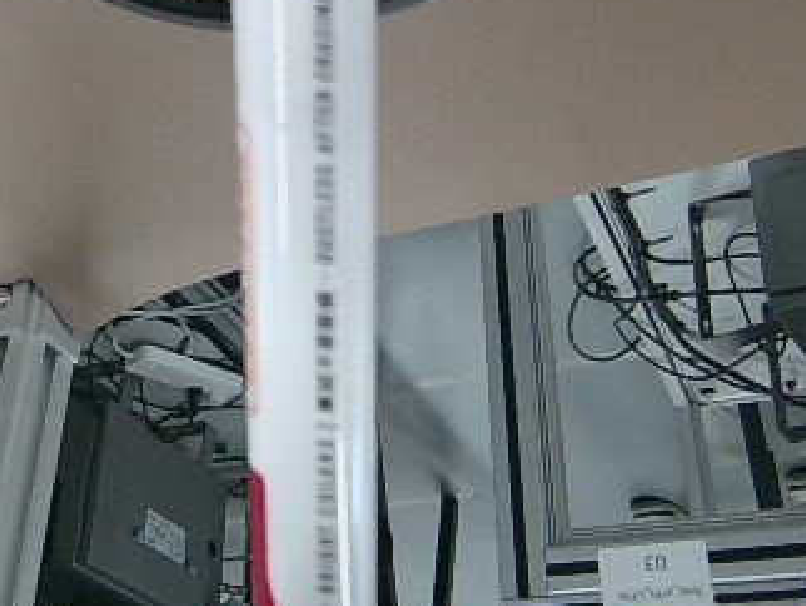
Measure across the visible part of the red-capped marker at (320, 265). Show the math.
Real size ≈ 1.3 cm
Endpoints: (247, 267), (372, 265)
Size in the image = √((372 − 247)² + (267 − 265)²) = 125 px
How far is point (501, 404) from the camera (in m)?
1.02
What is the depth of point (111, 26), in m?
0.34
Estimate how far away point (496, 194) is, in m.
0.39
